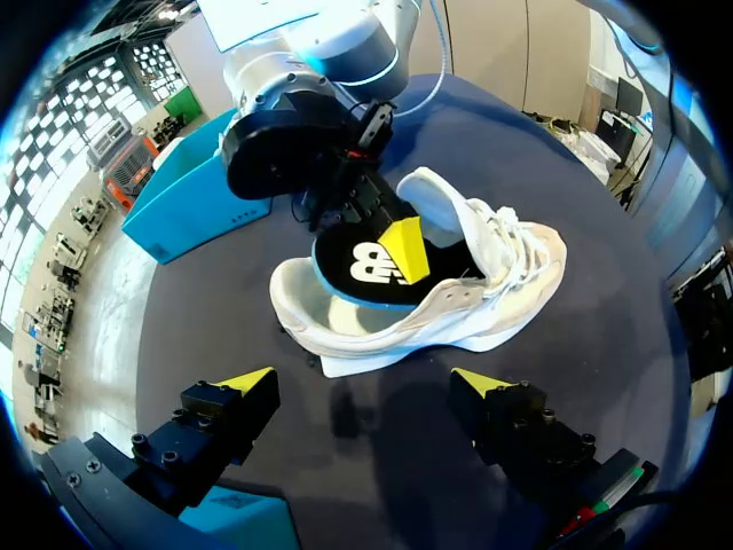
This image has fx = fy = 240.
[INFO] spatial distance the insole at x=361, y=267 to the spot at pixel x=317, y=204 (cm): 8.2
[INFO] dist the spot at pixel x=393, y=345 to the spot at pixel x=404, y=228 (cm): 7.7
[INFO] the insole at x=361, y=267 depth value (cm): 13.7
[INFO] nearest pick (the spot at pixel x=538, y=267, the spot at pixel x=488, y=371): spot at pixel x=538, y=267
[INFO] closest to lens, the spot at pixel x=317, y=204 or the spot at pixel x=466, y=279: spot at pixel x=466, y=279
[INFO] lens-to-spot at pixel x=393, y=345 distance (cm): 15.9
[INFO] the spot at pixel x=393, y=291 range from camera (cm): 14.1
